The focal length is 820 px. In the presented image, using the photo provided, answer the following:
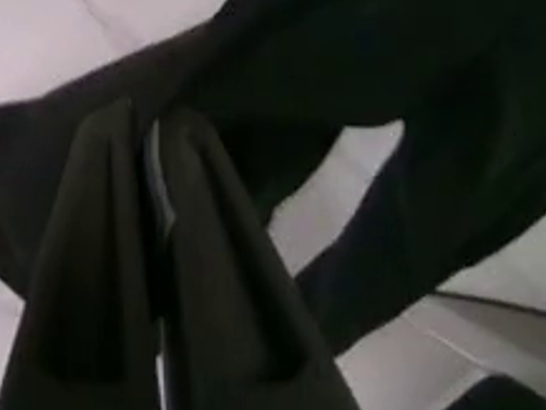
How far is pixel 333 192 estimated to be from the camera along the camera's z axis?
114.5 centimetres

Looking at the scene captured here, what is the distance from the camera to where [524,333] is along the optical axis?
851 mm

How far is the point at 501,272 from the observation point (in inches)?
44.70

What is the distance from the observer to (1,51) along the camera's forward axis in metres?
1.149

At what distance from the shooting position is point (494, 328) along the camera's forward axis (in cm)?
84.3
